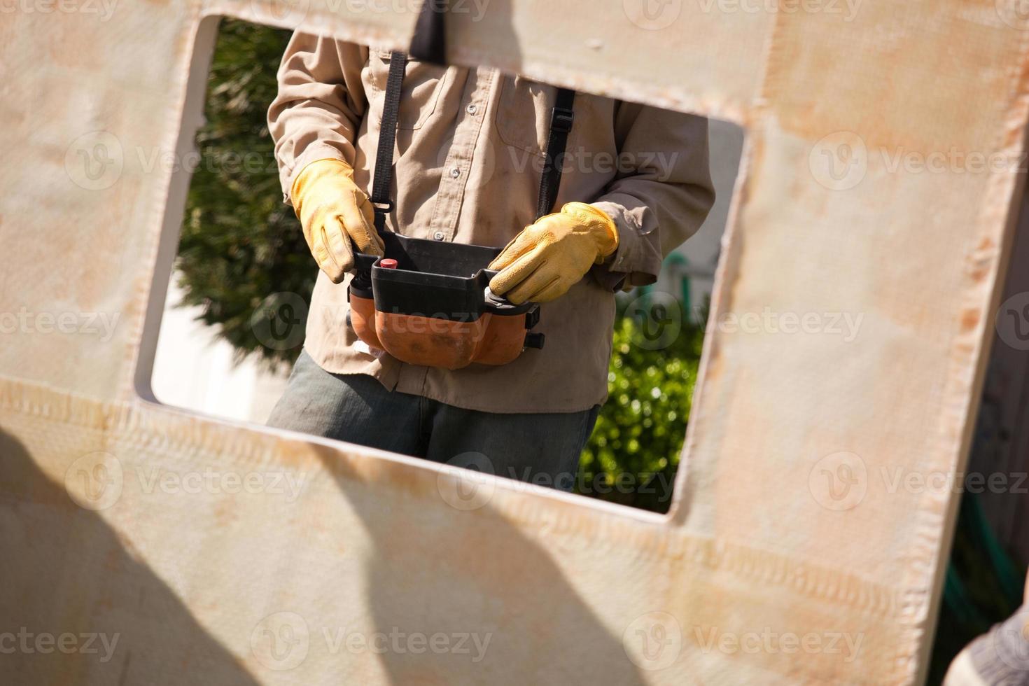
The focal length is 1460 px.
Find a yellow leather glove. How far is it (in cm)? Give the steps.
Location: (554, 254)
Edges: (493, 291), (610, 218)
Size in the image = sqrt((610 - 493)^2 + (291 - 218)^2) = 138 px
Physical size ≈ 16.4 cm
Distance = focal length * physical size / size in the image = 1460 * 16.4 / 138 = 173.5 cm
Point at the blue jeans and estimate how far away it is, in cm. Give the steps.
Location: (435, 428)
Edges: (283, 397), (579, 453)
Size in the image = sqrt((579 - 283)^2 + (453 - 397)^2) = 301 px
Physical size ≈ 38.0 cm
Distance = focal length * physical size / size in the image = 1460 * 38.0 / 301 = 184.3 cm
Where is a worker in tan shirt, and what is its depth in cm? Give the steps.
Location: (475, 206)
Edges: (429, 64), (534, 480)
Size in the image = sqrt((534 - 429)^2 + (480 - 64)^2) = 429 px
Physical size ≈ 54.1 cm
Distance = focal length * physical size / size in the image = 1460 * 54.1 / 429 = 184.1 cm
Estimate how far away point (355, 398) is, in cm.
183.5
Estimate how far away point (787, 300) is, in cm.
151.0
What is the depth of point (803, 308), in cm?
150.7
